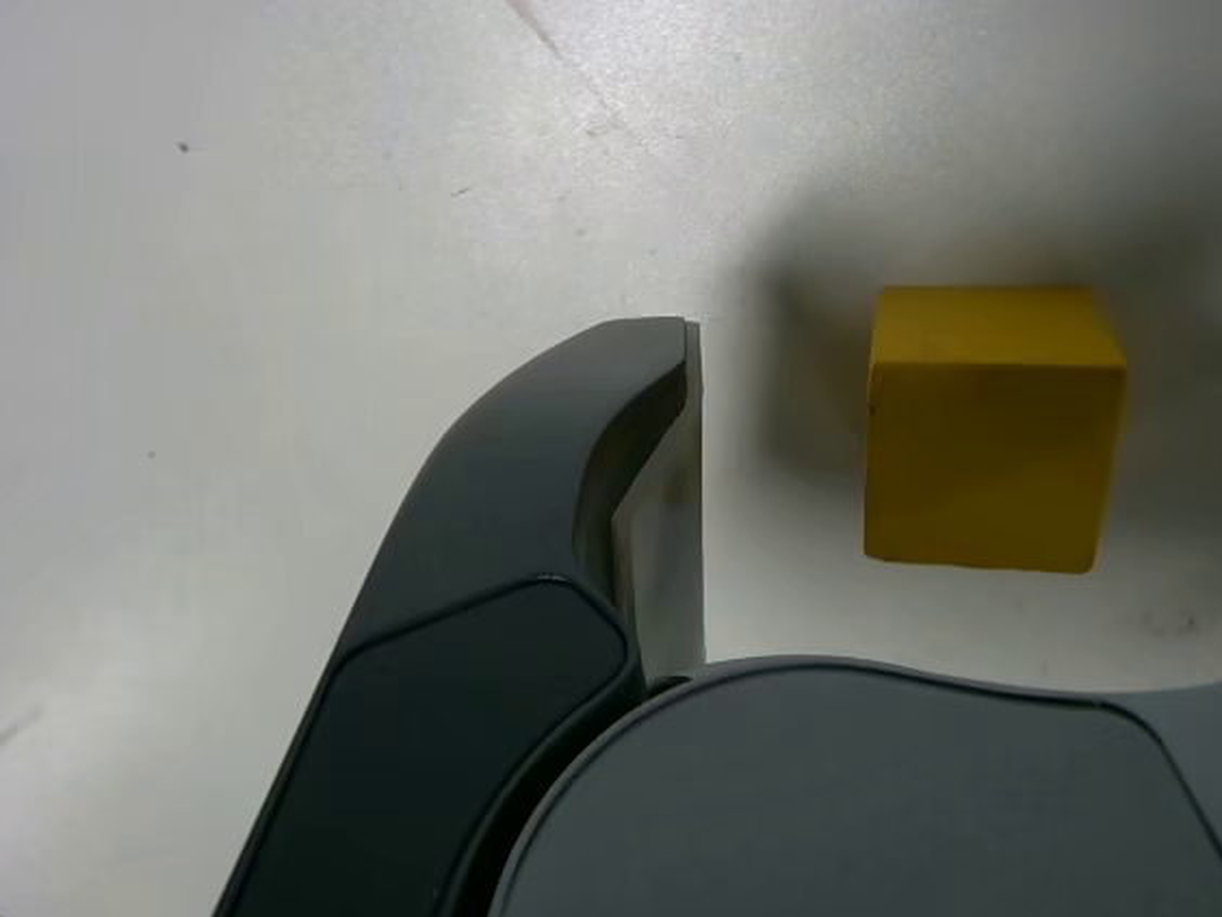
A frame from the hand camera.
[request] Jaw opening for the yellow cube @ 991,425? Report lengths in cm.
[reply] Probably around 4 centimeters.
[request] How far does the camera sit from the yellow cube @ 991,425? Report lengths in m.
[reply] Roughly 0.14 meters.
